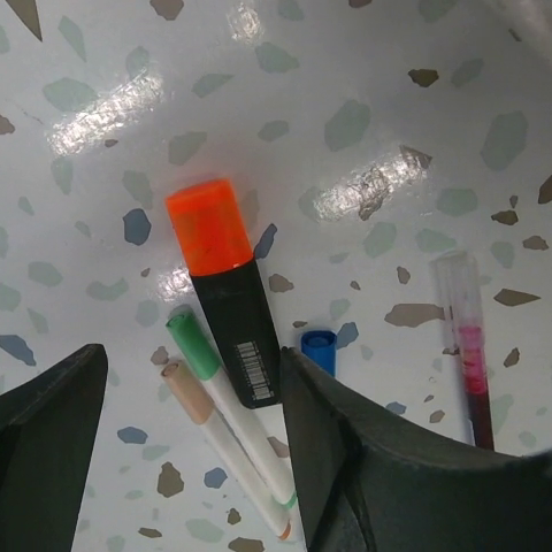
side shift to align with the beige-capped pen at (x=207, y=427): right: 4 mm
the blue cap at (x=317, y=349) horizontal side vs hand: right
the green-capped pen at (x=214, y=385) or the dark red pencil at (x=468, y=361) nearest fingertips: the green-capped pen
end effector lateral offset to the orange-capped marker at (x=217, y=292): right: 9 mm
